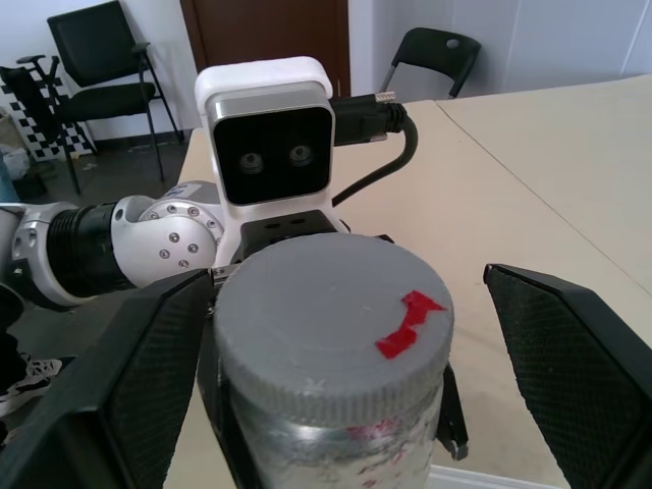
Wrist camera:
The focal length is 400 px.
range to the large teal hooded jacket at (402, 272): Not visible.
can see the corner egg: No.
camera-to-spot at (252, 355) distance: 2.7 inches.
lid (x, y): (332, 317)
